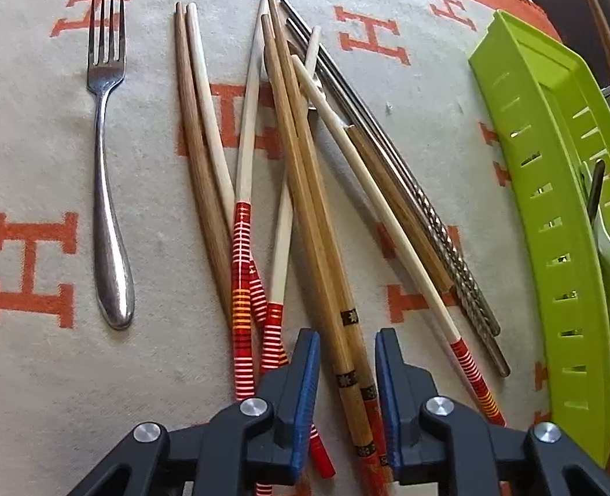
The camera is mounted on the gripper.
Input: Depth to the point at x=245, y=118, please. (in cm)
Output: 14.7
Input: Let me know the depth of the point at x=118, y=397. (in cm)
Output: 11.2
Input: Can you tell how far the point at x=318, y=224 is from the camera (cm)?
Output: 13.5
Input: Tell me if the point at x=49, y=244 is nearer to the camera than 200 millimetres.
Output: Yes.
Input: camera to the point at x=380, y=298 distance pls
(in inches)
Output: 5.9
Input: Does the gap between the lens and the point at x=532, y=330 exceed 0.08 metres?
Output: Yes.
